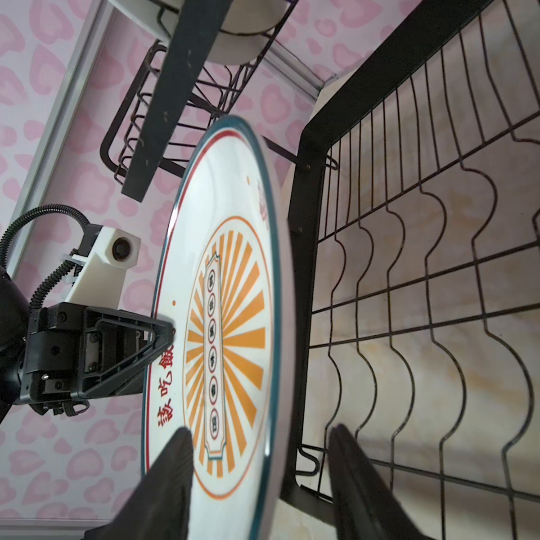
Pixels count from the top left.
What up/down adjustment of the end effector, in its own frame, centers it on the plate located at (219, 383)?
0.023 m down.
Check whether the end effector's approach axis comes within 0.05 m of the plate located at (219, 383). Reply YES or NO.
YES.
